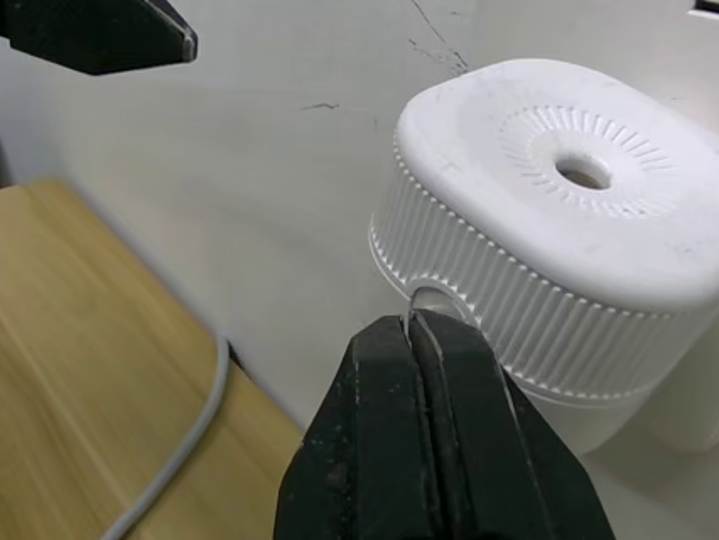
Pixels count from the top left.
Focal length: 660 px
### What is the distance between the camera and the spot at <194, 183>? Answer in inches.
Seen from the camera, the spot at <194, 183> lies at a depth of 16.4 inches.

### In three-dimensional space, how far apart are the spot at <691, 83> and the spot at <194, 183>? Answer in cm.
Between the spot at <691, 83> and the spot at <194, 183>, the distance is 32.9 centimetres.

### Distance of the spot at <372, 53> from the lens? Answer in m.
The camera sees the spot at <372, 53> at a depth of 0.247 metres.

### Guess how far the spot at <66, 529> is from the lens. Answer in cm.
The camera sees the spot at <66, 529> at a depth of 30.4 centimetres.

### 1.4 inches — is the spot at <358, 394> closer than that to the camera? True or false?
false

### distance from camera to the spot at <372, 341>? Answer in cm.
Measured from the camera, the spot at <372, 341> is 8.5 centimetres away.

